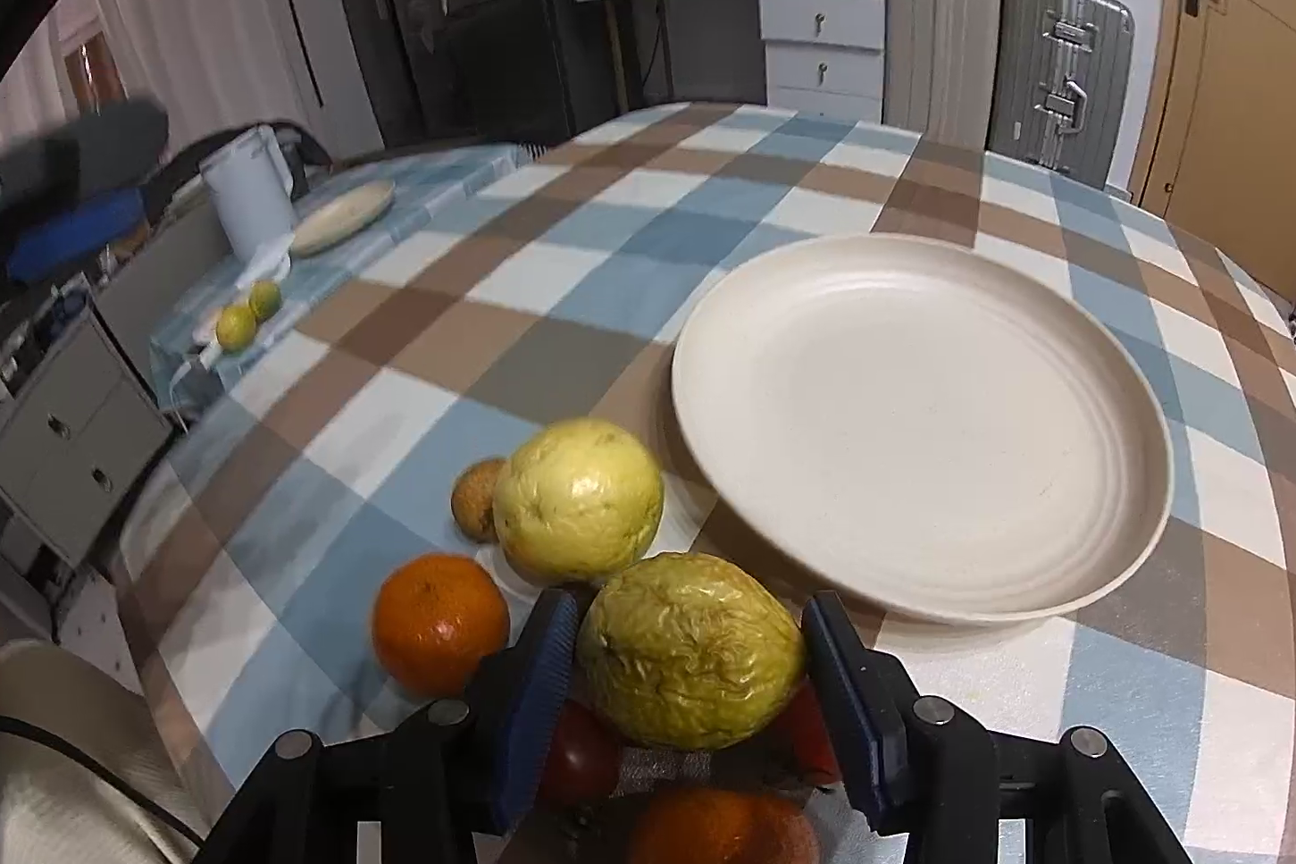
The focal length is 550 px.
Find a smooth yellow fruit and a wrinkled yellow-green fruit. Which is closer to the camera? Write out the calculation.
Smooth yellow fruit: at (578, 499), depth ≈ 13.8 cm
Wrinkled yellow-green fruit: at (689, 650), depth ≈ 10.3 cm
Depths: 10.3 < 13.8
Closer: wrinkled yellow-green fruit
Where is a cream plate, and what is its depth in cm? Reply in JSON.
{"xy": [921, 427], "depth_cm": 19.6}
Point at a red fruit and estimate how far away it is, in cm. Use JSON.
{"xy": [582, 759], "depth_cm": 11.4}
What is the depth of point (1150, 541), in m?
0.13
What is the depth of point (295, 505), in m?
0.20
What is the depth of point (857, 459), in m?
0.19
